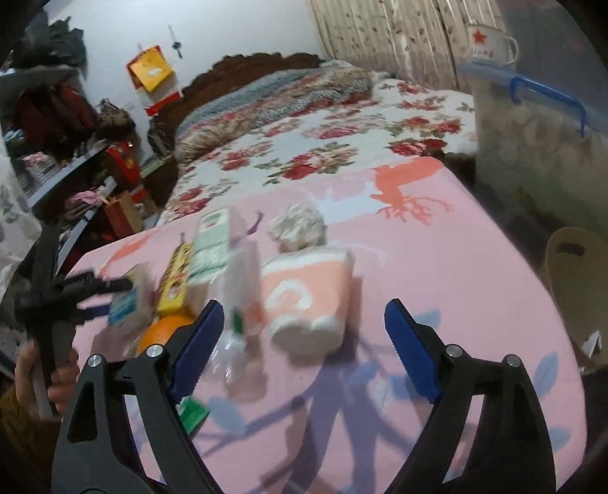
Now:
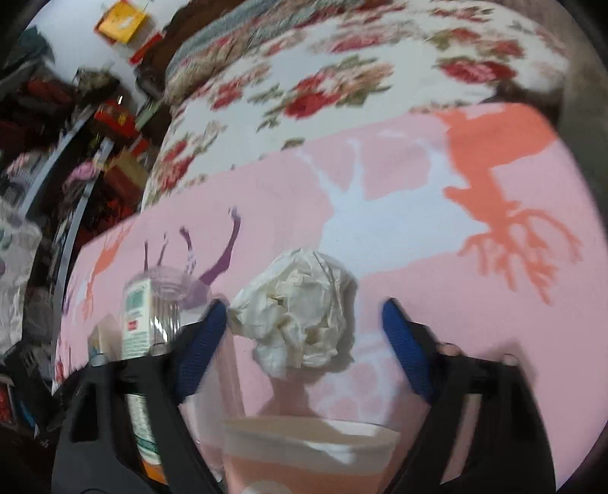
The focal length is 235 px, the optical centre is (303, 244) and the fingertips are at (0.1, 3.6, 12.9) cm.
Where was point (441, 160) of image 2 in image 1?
[371, 184]
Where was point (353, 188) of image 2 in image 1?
[326, 198]
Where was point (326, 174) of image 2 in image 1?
[312, 194]
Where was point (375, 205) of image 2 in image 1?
[336, 202]
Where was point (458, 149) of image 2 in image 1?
[381, 180]
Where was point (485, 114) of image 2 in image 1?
[400, 164]
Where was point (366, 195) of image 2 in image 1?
[332, 200]
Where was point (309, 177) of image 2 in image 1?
[303, 195]
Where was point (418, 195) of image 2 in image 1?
[357, 197]
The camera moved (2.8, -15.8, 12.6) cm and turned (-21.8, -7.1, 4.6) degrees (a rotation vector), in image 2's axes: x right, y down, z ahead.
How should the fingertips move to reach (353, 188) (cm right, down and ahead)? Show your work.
Match in image 1: (326, 198)
Lens distortion: small
Corrected for the turn = (326, 198) rotated by (21.8, 7.1, -4.6) degrees = (354, 86)
Parallax in y = 86 - 188 = -102 px
Pixels from centre = 86 - 244 = -158 px
Depth = (focal length * move down - pixels from centre * move ahead) / parallax = (235 * (-15.8) - (-158) * 12.6) / (-102) = (-3713 - (-1990.8)) / (-102) = -1722.2 / (-102) = 16.9 cm
Right of the camera: about 3.7 cm
Down from the camera: about -4.2 cm
Offset = (right, down, depth) - fingertips = (3.7, -4.2, 16.9) - (0.1, 3.6, 12.9) = (3.6, -7.8, 4.0) cm
Between the fingers? no
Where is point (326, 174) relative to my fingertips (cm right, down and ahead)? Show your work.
Match in image 1: (312, 194)
Lens distortion: small
Corrected for the turn = (312, 194) rotated by (21.8, 7.1, -4.6) degrees = (337, 83)
Parallax in y = 83 - 174 = -91 px
Pixels from centre = 83 - 244 = -161 px
Depth = (focal length * move down - pixels from centre * move ahead) / parallax = (235 * (-15.8) - (-161) * 12.6) / (-91) = (-3713 - (-2028.6)) / (-91) = -1684.4 / (-91) = 18.5 cm
Right of the camera: about 1.9 cm
Down from the camera: about -5.7 cm
Offset = (right, down, depth) - fingertips = (1.9, -5.7, 18.5) - (0.1, 3.6, 12.9) = (1.8, -9.3, 5.6) cm
Between the fingers? no
